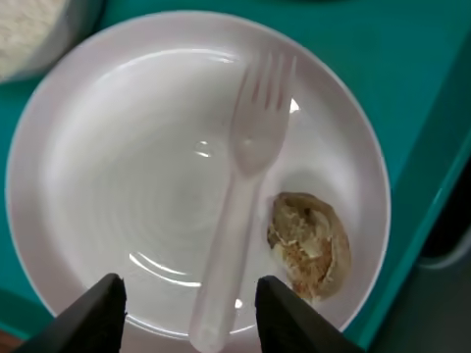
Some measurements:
hey, is the white fork at (263,106) to the right of the gripper right now? Answer yes or no.
Answer:
yes
Does forward motion of 40 mm put the gripper's fingertips on the near side of the point level with the white fork at (263,106)? Answer yes or no.
Answer:
yes
